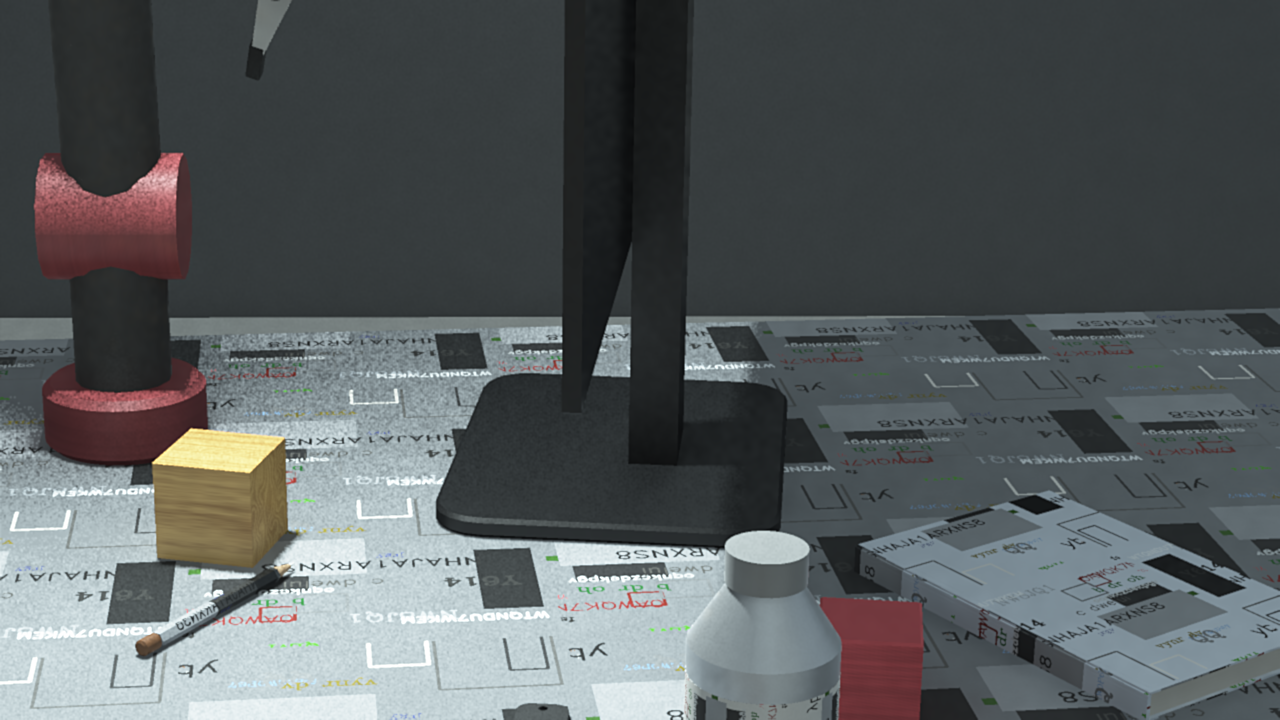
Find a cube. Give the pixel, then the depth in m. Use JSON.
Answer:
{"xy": [220, 497], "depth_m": 1.114}

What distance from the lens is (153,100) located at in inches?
47.60

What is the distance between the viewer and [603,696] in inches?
39.50

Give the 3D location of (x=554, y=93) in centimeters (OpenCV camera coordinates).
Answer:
(-13.1, -40.9, 368.8)

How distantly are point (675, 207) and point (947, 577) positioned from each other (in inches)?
9.14

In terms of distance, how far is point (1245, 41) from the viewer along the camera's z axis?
3731 millimetres

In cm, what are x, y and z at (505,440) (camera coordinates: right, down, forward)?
(-7.0, 4.2, 126.0)

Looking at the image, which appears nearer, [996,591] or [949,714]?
[949,714]

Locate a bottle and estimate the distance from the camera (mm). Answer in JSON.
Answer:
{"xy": [763, 639], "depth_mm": 843}

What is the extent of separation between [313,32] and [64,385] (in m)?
2.442

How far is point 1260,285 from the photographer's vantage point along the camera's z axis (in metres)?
3.862

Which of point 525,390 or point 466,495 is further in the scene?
point 525,390

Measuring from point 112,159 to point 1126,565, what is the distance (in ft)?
1.751

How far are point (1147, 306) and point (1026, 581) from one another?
9.351 feet

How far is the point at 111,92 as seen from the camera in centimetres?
118.8

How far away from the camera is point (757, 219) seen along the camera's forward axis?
3773 millimetres

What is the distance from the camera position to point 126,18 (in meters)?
1.178

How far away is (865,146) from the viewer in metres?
3.746

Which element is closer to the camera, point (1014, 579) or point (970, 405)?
point (1014, 579)
